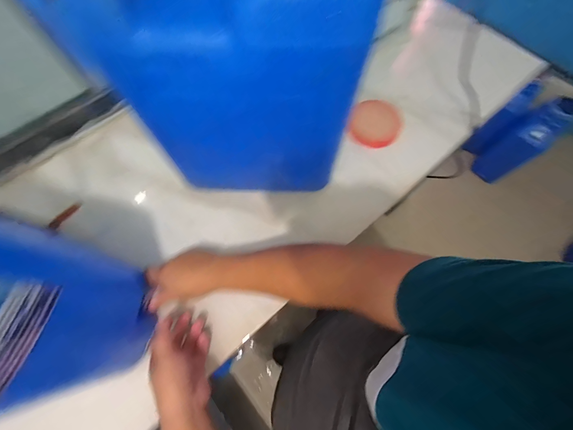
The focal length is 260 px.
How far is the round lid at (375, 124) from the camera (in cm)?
65.9
